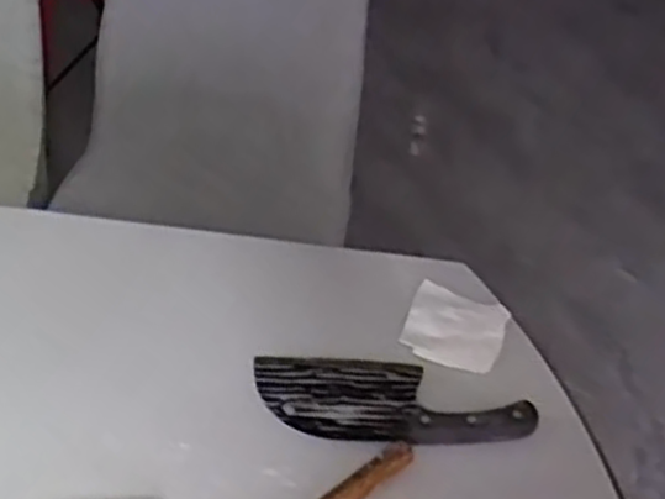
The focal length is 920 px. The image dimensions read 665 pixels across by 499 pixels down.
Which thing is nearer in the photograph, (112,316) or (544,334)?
(112,316)

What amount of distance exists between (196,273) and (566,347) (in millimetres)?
1172

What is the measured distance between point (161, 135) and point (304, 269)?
633mm

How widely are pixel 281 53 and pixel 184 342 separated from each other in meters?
0.71

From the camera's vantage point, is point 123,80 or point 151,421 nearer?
point 151,421

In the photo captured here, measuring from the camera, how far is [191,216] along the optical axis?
152.0 centimetres

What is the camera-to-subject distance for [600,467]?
2.781ft

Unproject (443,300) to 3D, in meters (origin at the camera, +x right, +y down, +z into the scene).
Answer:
(0.110, 0.051, 0.943)

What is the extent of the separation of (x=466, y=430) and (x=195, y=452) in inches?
9.42

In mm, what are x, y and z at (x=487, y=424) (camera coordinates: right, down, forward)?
(134, 153, 825)

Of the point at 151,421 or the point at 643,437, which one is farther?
the point at 643,437

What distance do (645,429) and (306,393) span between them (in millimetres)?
1163

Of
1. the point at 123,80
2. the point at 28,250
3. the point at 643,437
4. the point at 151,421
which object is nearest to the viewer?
the point at 151,421

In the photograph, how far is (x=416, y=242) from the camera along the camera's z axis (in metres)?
2.25

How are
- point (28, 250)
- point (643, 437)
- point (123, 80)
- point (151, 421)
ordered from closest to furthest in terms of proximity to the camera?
point (151, 421), point (28, 250), point (123, 80), point (643, 437)

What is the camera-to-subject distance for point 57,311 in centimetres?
90.0

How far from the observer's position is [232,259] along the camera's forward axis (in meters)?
0.95

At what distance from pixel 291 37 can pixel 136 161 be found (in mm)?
326

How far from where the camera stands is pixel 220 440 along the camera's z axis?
81.7 cm

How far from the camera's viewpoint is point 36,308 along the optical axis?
0.90 meters

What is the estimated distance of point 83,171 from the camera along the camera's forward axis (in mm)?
1503

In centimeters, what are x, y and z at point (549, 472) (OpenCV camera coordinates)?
(18.7, 19.3, 82.3)

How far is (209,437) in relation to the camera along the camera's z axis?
820 mm
